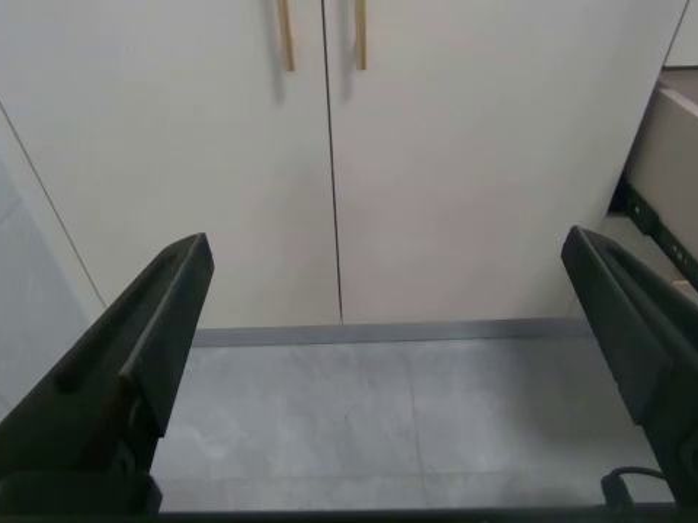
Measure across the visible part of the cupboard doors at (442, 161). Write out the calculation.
Physical size ~ 40.9 cm
Edge pixels: (335, 161), (621, 161)
Size in pixels = 621 - 335 = 286 px
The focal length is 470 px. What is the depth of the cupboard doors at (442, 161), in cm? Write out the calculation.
Distance = focal length * physical size / size in pixels = 470 * 40.9 / 286 = 67.2 cm
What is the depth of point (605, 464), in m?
0.776
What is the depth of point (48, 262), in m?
0.710
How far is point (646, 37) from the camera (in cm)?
55.7
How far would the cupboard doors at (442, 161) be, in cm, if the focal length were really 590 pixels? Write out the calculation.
Distance = focal length * physical size / size in pixels = 590 * 40.9 / 286 = 84.4 cm
